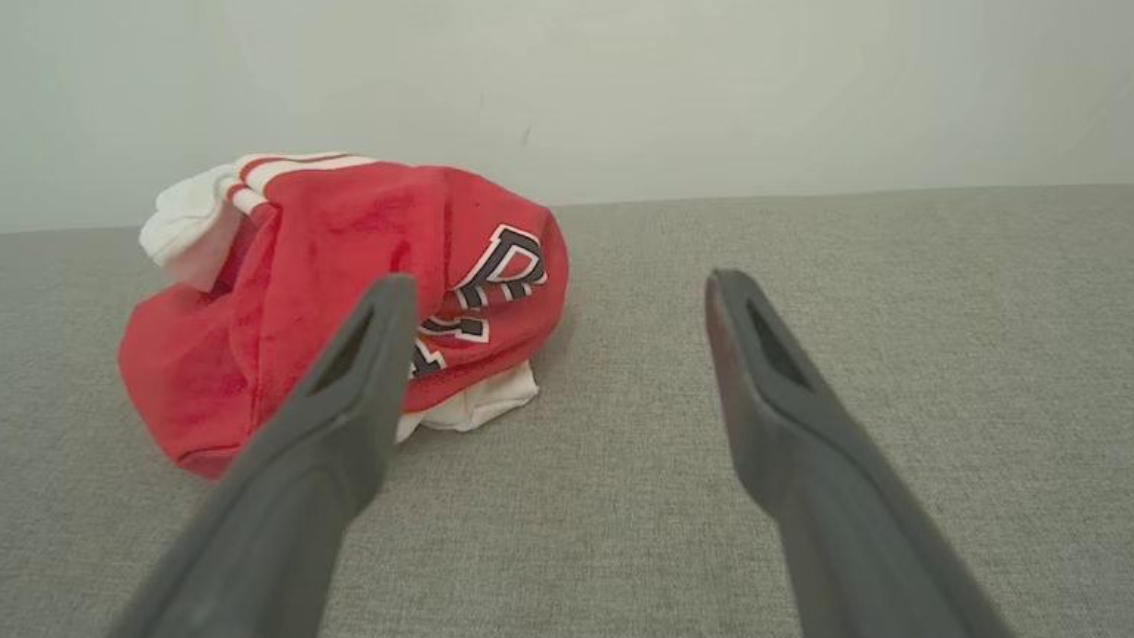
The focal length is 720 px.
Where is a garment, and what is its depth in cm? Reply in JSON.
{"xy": [273, 232], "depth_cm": 22.2}
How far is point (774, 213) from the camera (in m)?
0.443
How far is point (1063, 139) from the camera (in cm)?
58.6
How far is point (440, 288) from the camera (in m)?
0.233
